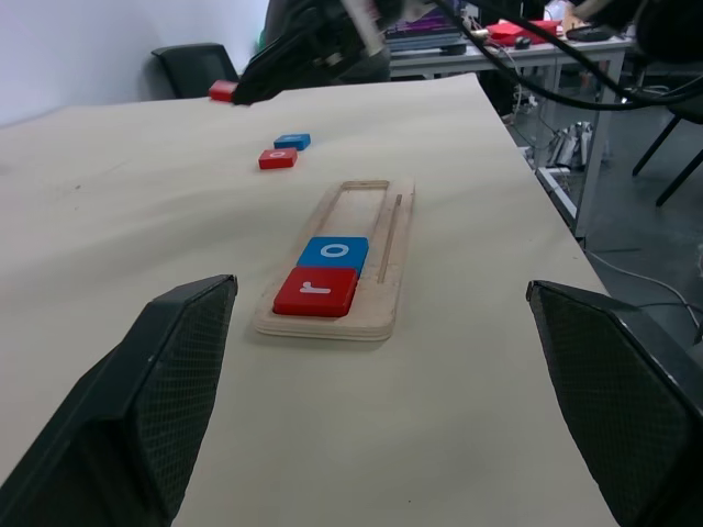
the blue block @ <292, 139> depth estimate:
45.9cm
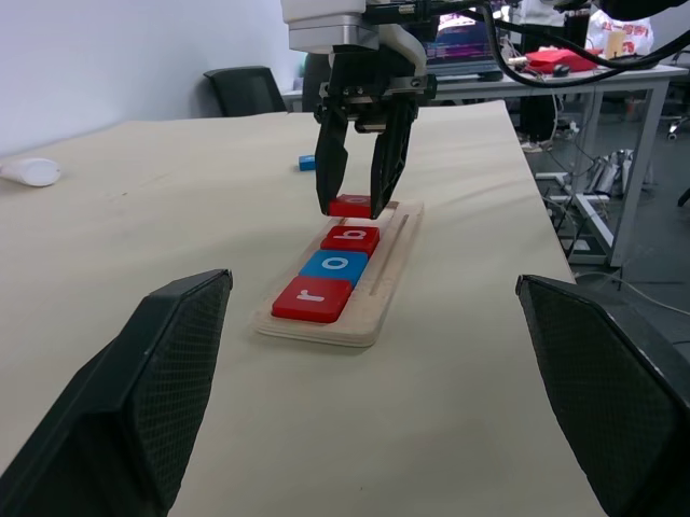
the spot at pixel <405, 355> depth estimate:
18.6cm
